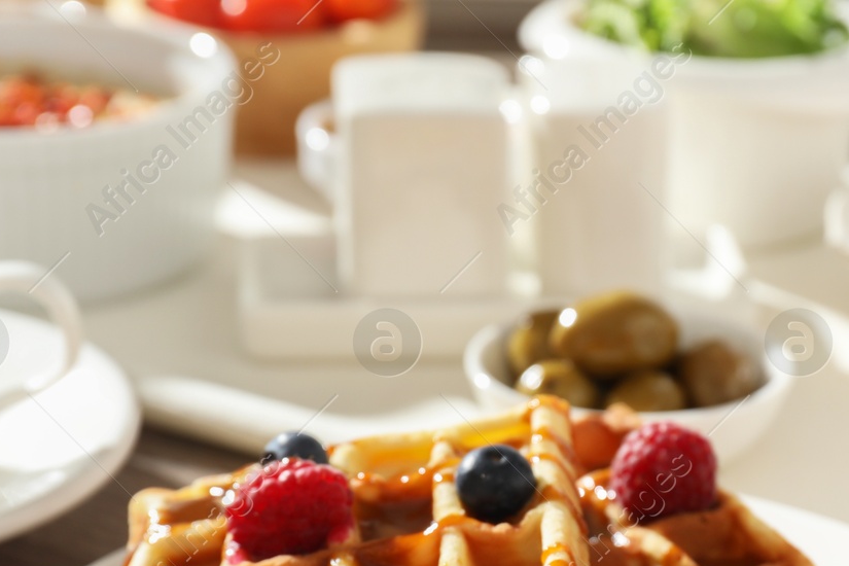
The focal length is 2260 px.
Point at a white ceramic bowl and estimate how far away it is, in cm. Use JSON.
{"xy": [693, 329], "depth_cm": 62.2}
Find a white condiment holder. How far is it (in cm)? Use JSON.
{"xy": [446, 326], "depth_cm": 66.0}
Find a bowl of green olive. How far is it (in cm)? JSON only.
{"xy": [634, 365], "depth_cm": 60.5}
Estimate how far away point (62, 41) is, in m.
0.744
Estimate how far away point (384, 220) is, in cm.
65.2
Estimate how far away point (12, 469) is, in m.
0.570
